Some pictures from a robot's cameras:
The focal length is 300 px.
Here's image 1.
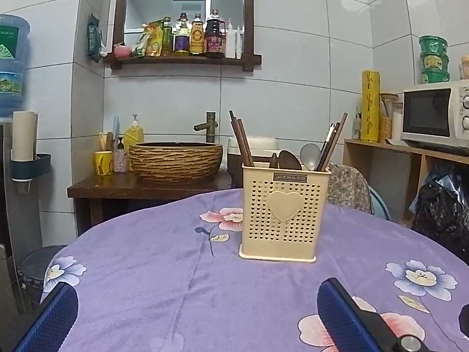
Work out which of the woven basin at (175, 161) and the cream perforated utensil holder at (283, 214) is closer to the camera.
The cream perforated utensil holder.
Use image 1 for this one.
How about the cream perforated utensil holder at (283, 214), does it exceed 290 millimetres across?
No.
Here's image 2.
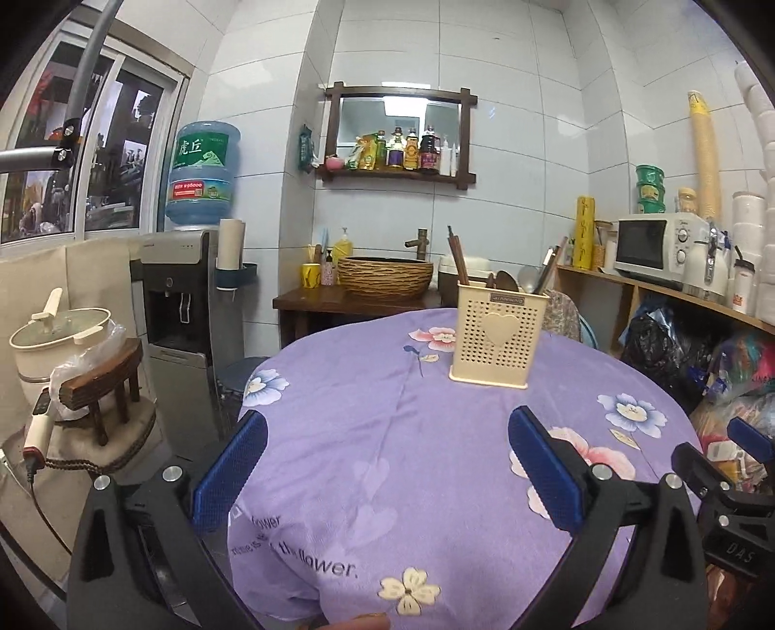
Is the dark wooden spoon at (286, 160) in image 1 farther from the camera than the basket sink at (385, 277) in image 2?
No.
